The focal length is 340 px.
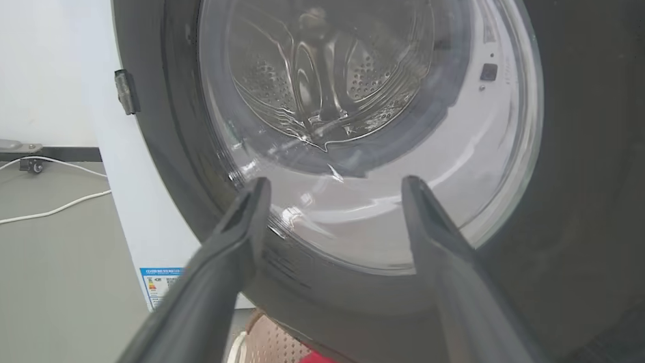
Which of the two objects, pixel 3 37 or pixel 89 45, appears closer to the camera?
pixel 89 45

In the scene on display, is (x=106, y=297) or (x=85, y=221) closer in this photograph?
(x=106, y=297)

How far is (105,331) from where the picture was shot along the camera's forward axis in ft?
2.025

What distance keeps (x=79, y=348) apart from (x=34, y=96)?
0.735 meters

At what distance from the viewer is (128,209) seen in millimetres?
488

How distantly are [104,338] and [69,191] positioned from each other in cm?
52.4

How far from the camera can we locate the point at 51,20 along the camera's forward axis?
0.833m

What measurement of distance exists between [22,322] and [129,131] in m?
0.485

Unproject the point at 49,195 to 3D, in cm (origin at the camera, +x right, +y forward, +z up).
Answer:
(-73.8, 93.3, -3.7)

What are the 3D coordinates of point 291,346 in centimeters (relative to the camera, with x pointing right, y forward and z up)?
(-4.8, 54.0, -25.9)

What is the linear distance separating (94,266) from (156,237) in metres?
0.335

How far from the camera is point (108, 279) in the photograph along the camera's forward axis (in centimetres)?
71.2

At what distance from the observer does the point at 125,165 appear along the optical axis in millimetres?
449

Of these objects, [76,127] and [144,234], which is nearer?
[144,234]

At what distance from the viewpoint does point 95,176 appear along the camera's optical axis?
1.013 metres

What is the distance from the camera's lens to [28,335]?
1.979 feet

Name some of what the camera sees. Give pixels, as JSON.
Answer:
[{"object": "door", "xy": [623, 135]}]

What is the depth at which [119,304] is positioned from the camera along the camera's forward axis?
664 mm
